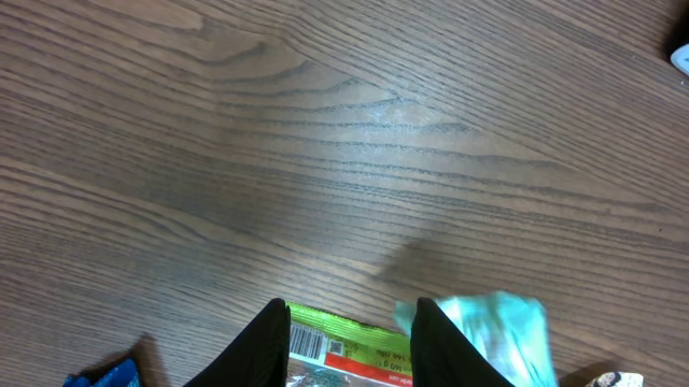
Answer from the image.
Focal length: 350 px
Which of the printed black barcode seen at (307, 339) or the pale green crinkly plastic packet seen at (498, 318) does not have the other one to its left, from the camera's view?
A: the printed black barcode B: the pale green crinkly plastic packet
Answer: A
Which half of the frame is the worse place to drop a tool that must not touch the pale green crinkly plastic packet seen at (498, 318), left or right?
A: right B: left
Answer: A
